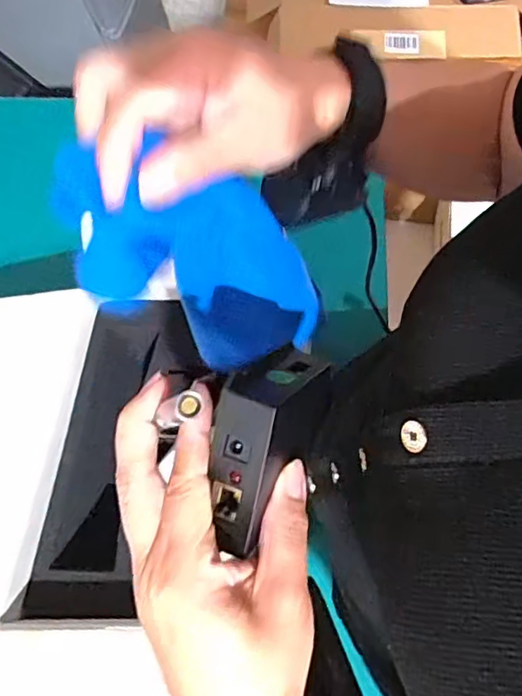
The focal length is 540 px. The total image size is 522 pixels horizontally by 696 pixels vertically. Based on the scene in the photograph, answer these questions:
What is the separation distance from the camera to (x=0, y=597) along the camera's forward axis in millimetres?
472

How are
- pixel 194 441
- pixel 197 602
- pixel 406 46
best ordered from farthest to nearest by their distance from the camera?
pixel 406 46, pixel 194 441, pixel 197 602

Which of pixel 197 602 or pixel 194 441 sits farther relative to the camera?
pixel 194 441

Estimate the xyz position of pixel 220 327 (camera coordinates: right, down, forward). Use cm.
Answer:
(-2.2, -1.6, 36.2)

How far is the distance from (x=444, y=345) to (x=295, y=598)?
17.3cm

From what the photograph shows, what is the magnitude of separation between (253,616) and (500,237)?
0.244m

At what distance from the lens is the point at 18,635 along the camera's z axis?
0.444 meters

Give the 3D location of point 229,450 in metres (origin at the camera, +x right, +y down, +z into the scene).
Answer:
(-0.010, 0.040, 0.239)

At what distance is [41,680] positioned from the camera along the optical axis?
0.423 m

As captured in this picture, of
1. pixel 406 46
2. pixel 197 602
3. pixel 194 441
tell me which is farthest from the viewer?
pixel 406 46

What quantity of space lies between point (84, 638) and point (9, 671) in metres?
0.045

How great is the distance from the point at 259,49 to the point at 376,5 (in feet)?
2.134

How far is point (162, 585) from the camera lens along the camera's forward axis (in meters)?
0.223

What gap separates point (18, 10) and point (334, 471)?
50.95 inches

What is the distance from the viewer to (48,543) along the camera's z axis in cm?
49.5

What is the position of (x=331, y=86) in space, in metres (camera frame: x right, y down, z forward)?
(0.035, -0.130, 0.250)

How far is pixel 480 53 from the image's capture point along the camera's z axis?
0.726 m

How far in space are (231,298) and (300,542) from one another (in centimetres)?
15.2

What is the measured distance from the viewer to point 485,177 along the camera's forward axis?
0.358m

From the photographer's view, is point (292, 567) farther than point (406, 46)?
No

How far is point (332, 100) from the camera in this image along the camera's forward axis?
254mm

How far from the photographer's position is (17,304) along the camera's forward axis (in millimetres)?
590
